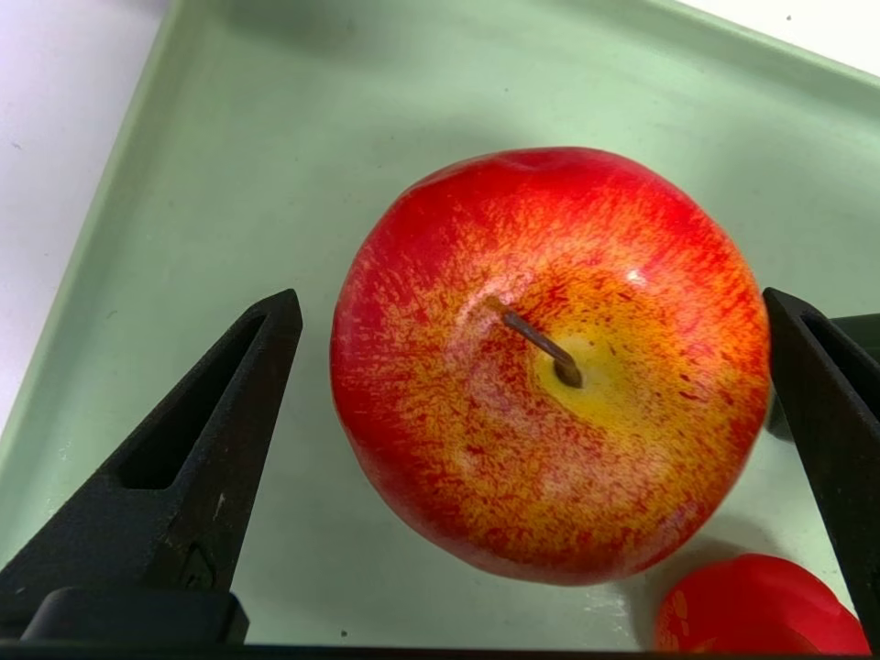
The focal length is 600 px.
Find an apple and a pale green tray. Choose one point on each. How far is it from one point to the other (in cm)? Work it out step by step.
Apple: pixel (553, 340), depth: about 9.3 cm
Pale green tray: pixel (312, 99), depth: about 15.7 cm
Offset in the image plane: about 8.4 cm
Depth offset = 15.7 - 9.3 = 6.4 cm
Straight-line distance = sqrt(offset in the image plane^2 + depth offset^2) = sqrt(8.4^2 + 6.4^2) = 10.6 cm
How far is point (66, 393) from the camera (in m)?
0.148
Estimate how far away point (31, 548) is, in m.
0.065
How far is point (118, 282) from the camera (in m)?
0.151
